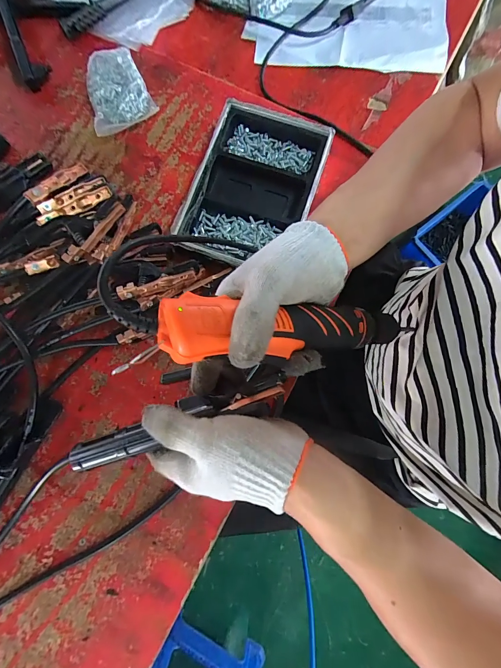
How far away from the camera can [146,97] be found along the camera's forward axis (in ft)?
1.50

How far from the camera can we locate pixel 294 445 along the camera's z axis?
0.24 meters

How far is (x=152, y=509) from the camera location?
14.67 inches

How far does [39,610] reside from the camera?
35.5 centimetres

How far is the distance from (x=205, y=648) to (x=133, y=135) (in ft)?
4.13

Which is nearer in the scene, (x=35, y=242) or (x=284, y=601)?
(x=35, y=242)

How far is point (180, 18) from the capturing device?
483 mm

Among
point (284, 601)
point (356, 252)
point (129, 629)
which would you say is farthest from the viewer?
point (284, 601)

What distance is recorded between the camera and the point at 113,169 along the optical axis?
45.1 cm

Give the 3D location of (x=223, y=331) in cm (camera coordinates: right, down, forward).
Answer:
(-1.9, -0.2, 22.0)

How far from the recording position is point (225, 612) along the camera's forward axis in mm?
1015

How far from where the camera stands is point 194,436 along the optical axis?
9.05 inches

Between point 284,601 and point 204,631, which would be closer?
point 204,631

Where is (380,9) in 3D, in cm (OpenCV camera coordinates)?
(20.9, -52.1, 49.9)

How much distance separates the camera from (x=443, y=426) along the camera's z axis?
0.959ft

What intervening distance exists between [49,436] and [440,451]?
44.1 centimetres

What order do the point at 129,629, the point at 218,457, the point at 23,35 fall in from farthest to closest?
1. the point at 23,35
2. the point at 129,629
3. the point at 218,457

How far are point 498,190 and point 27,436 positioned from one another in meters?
0.53

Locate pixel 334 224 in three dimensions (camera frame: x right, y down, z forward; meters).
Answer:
(0.068, -0.089, 0.252)

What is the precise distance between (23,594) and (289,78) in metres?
0.78

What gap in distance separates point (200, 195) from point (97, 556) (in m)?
0.46

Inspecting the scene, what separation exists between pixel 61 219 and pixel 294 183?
0.971 ft

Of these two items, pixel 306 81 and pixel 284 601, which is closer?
pixel 306 81
